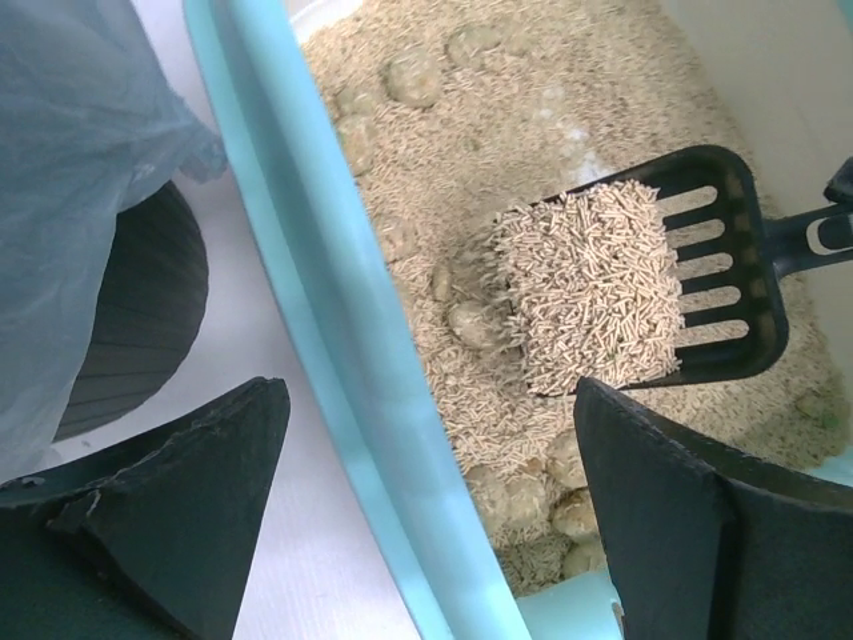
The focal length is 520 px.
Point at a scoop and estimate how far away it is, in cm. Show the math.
Pixel: (768, 250)
Opposite edges: (704, 145), (766, 368)
Apparent size = sqrt((766 - 704)^2 + (368 - 145)^2) = 231 px
Real size: about 9.7 cm
Distance = focal length * real size / apparent size = 520 * 9.7 / 231 = 21.8 cm
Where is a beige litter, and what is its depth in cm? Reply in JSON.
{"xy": [588, 83], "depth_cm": 33.7}
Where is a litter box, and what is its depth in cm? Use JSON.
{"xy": [329, 280], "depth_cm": 19.1}
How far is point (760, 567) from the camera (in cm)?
6.5
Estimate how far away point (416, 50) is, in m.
0.318
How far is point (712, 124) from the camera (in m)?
0.345
